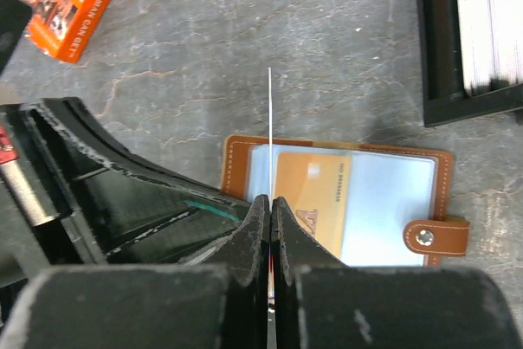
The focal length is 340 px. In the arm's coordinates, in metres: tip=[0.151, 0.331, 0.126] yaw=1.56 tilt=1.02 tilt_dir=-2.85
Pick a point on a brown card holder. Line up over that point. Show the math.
Brown card holder: at (439, 237)
Going straight down, the gripper lands at: (337, 198)
Offset right in the image: about 0.067 m
Offset up in the image: about -0.023 m
Image right, in the arm's axes = (cos(yaw), sin(yaw)) = (cos(1.56), sin(1.56)) = (0.011, 1.000)
Image up, in the arm's axes = (-sin(yaw), cos(yaw)) = (-1.000, 0.011)
Move = offset right * image right + offset up * image up = 0.067 * (0.011, 1.000) + (-0.023) * (-1.000, 0.011) = (0.024, 0.067) m
New position = tip + move = (0.151, 0.331) + (0.024, 0.067) = (0.175, 0.398) m
Length of the move = sqrt(0.024^2 + 0.067^2) = 0.071 m
Already lined up (within 0.02 m)? 0.071 >= 0.02, so no
